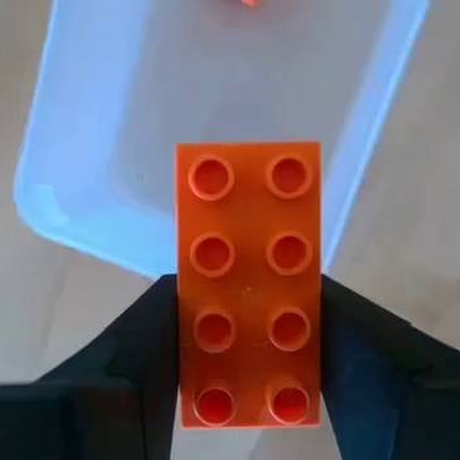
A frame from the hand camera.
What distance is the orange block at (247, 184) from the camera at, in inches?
~3.5 inches

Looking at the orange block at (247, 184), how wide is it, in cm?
~3.1 centimeters

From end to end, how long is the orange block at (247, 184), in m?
~0.062 meters

